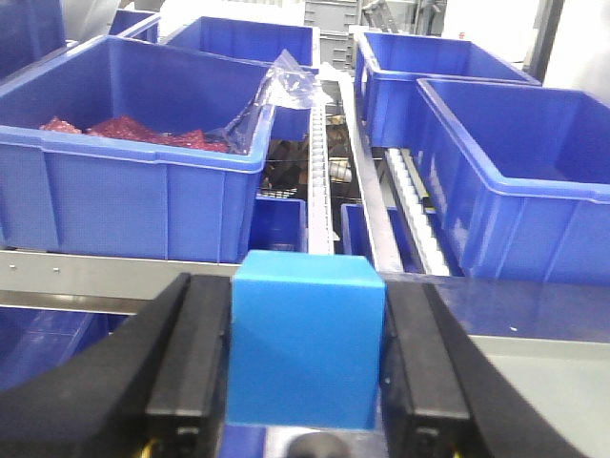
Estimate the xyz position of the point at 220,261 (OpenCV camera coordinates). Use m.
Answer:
(-0.092, 0.066, 0.580)

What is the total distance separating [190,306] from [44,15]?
0.865m

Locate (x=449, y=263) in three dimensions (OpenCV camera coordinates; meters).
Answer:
(0.220, 0.079, 0.674)

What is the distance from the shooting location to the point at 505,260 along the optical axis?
57.2 cm

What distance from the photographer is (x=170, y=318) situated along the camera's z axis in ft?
0.318

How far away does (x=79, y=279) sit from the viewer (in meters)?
0.590

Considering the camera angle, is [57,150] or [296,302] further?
[57,150]

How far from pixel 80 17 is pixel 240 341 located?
1236mm

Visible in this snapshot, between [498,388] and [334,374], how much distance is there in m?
0.040

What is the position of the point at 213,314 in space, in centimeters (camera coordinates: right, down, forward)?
(-1.7, 2.2, 9.9)

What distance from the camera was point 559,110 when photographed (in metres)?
0.879

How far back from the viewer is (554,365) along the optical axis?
1.534 feet

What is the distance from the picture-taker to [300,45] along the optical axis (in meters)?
1.249

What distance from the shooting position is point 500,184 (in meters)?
0.533

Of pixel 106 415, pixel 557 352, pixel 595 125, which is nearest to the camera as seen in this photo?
pixel 106 415

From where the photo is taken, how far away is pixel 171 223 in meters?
0.557

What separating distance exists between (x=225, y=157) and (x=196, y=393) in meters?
0.440

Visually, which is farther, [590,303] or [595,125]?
[595,125]

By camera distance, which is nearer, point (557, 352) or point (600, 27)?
point (557, 352)

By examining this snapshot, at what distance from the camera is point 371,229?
64.9 cm

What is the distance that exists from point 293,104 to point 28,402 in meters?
0.654

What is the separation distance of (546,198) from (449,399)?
20.81 inches

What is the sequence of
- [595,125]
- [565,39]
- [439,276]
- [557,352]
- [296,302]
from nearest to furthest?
[296,302] → [557,352] → [439,276] → [595,125] → [565,39]
